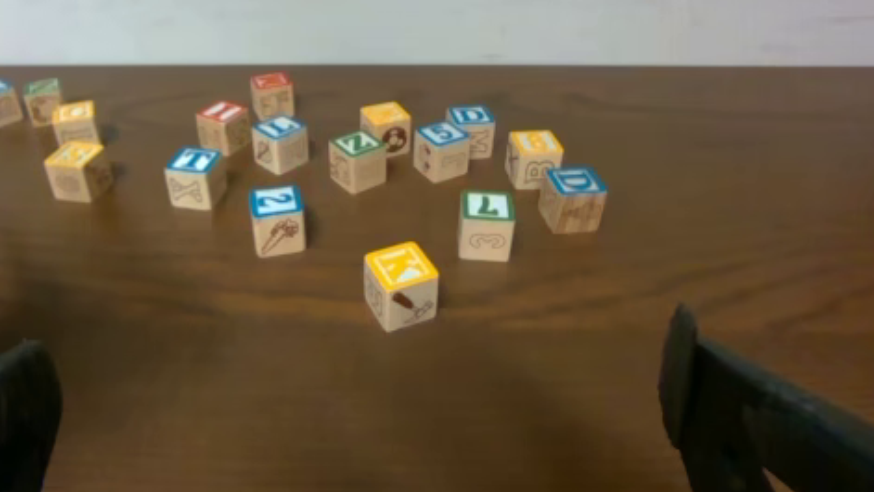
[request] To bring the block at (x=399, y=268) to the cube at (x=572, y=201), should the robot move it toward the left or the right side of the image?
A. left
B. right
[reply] B.
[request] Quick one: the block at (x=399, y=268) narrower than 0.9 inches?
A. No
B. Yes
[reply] A.
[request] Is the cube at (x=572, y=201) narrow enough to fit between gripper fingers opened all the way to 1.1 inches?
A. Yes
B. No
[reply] B.
